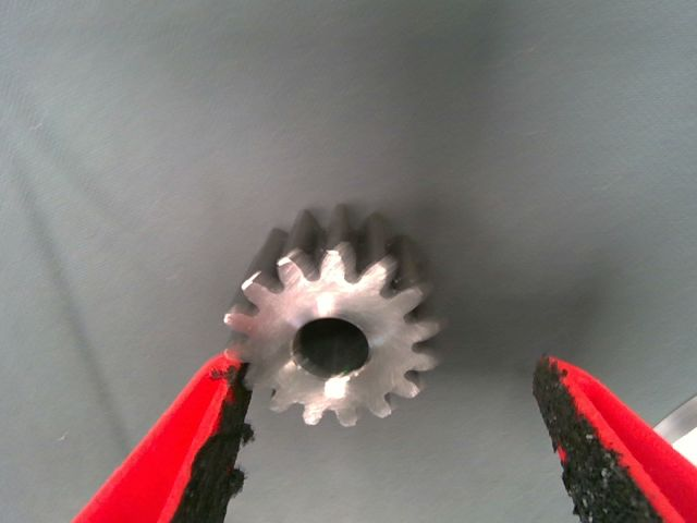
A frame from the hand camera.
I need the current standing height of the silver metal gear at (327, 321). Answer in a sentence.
In this pose, the height of the silver metal gear at (327, 321) is 2.7 centimeters.
